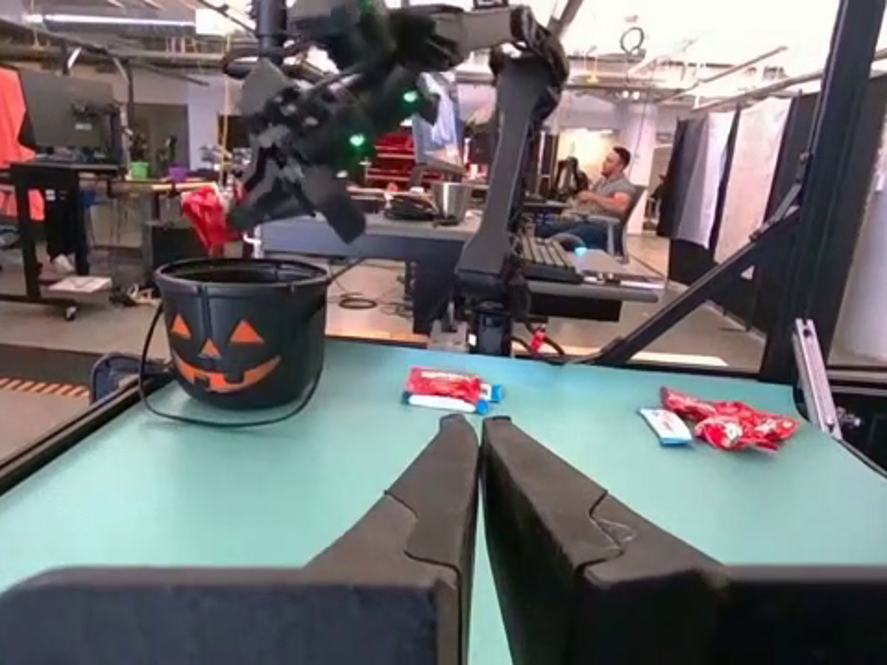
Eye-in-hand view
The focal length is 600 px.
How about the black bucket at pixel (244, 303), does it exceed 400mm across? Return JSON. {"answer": false}
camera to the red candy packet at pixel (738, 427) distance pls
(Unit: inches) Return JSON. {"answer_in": 23.8}
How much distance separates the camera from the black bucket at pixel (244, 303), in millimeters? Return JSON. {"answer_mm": 550}
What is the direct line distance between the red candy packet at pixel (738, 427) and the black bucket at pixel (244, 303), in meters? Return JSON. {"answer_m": 0.503}
